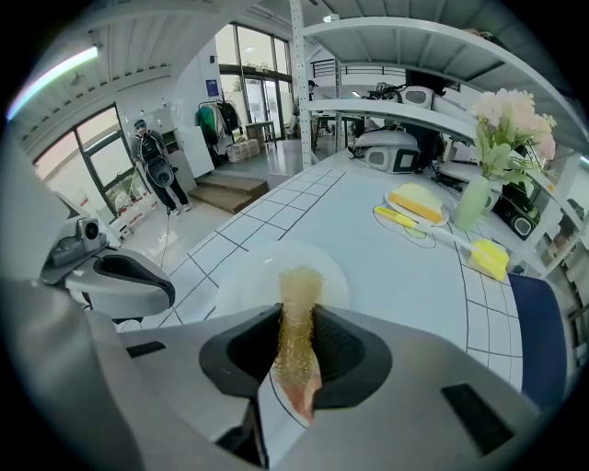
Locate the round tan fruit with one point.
I'd need a view that shows the round tan fruit, and this one doesn't.
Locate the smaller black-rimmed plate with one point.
No smaller black-rimmed plate in view, so I can't say.
Is the point at (282, 233) less than 18 in away from where the picture was taken?
yes
How far is the plate at (244, 286) from where the picture was taken?
6.5 in
does the point at (309, 201) exceed 20 in in distance from the camera
no
